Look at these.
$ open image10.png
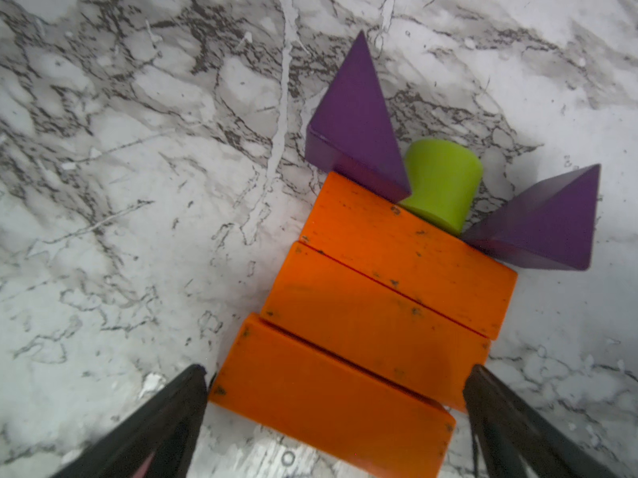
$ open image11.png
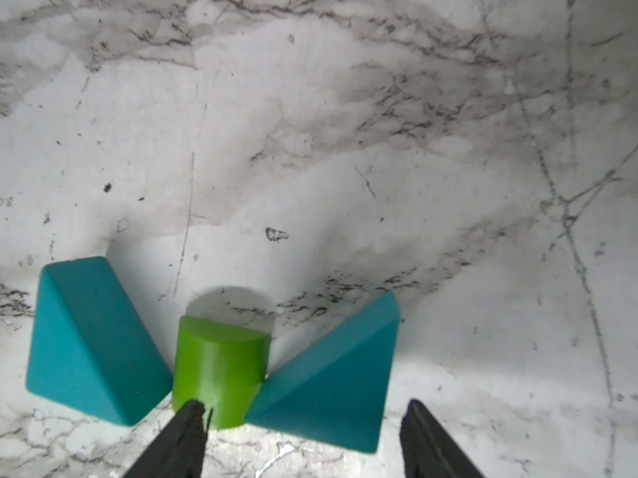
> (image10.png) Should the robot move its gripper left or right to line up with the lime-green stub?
right
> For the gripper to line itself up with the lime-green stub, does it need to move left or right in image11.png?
left
